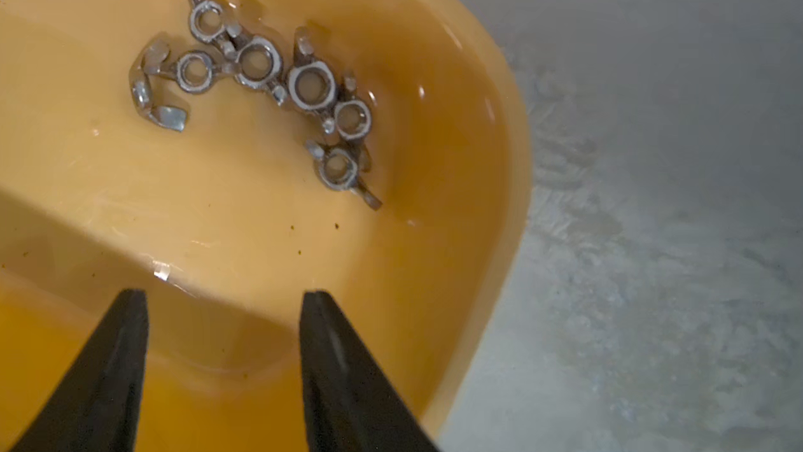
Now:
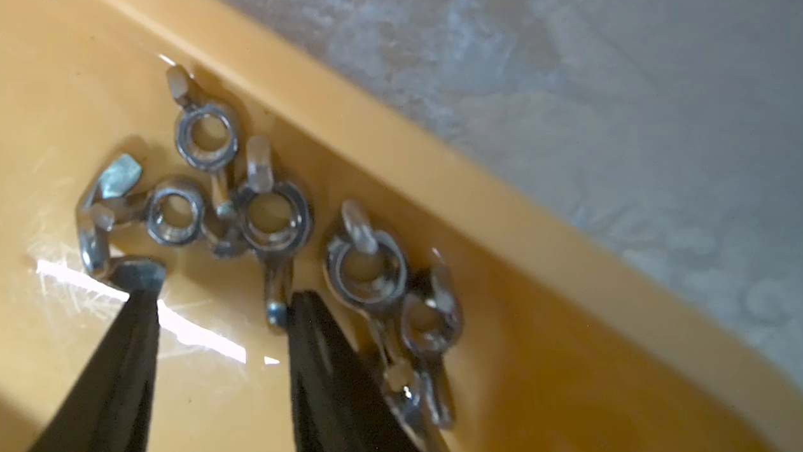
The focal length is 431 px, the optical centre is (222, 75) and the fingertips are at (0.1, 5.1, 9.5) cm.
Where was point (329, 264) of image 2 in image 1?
[291, 86]
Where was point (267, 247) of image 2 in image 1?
[251, 83]
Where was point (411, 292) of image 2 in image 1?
[339, 102]
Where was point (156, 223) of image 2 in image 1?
[184, 79]
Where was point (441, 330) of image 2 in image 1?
[361, 122]
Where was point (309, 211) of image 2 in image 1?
[278, 57]
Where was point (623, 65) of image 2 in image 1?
out of view
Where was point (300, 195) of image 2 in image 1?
[271, 47]
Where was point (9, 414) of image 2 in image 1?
[86, 240]
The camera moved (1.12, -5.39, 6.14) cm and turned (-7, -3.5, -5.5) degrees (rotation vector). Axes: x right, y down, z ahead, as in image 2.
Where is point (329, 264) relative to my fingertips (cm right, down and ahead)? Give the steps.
Match in image 1: (291, 86)
Lens distortion: small
Without the rotation = (291, 86) rotated by (7, 3.5, 5.5) degrees = (320, 41)
Parallax in y = 41 - 264 = -223 px
Pixels from centre = 41 - 75 = -34 px
Depth = (focal length * move down - pixels from centre * move ahead) / parallax = (431 * (-5.39) - (-34) * 6.14) / (-223) = (-2323.09 - (-208.76)) / (-223) = -2114.33 / (-223) = 9.5 cm
Right of the camera: about 2.4 cm
Down from the camera: about 3.9 cm
From the fingertips = (right, down, depth) - fingertips = (2.4, 3.9, 9.5) - (0.1, 5.1, 9.5) = (2.3, -1.2, 0.0) cm
Between the fingers? maybe
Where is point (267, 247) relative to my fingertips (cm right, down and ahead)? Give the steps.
Match in image 1: (251, 83)
Lens distortion: small
Without the rotation = (251, 83) rotated by (7, 3.5, 5.5) degrees = (279, 34)
Parallax in y = 34 - 247 = -213 px
Pixels from centre = 34 - 75 = -41 px
Depth = (focal length * move down - pixels from centre * move ahead) / parallax = (431 * (-5.39) - (-41) * 6.14) / (-213) = (-2323.09 - (-251.74)) / (-213) = -2071.35 / (-213) = 9.7 cm
Right of the camera: about 1.0 cm
Down from the camera: about 3.6 cm
From the fingertips = (right, down, depth) - fingertips = (1.0, 3.6, 9.7) - (0.1, 5.1, 9.5) = (0.9, -1.5, 0.2) cm
Between the fingers? maybe
